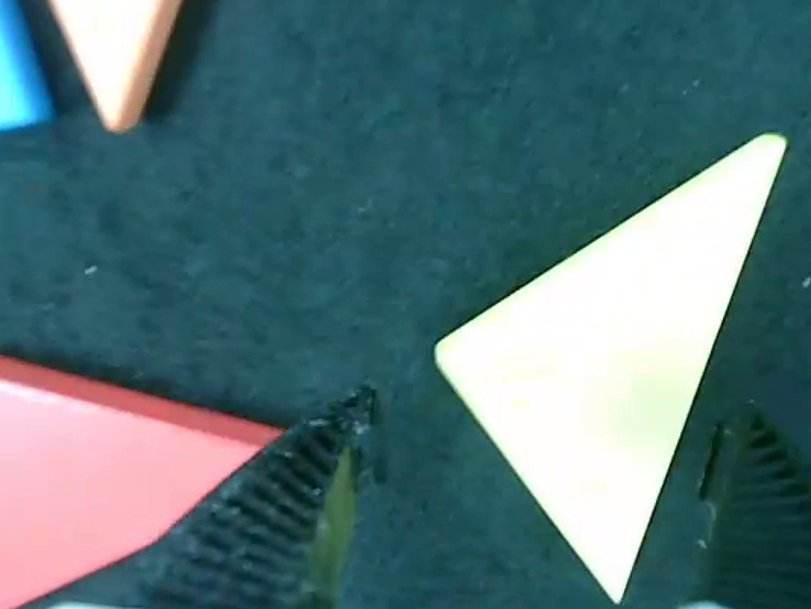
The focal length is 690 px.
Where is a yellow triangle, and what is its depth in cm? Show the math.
Position in the image: (620, 312)
Opposite edges: (505, 298), (703, 371)
Size in the image = √((703 − 505)² + (371 − 298)²) = 211 px
Physical size ≈ 4.1 cm
Depth = focal length × physical size ÷ size in the image = 690 × 4.1 ÷ 211 = 13.4 cm
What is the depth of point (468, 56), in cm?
11.1
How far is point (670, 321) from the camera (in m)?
0.126
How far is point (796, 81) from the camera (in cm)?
11.3
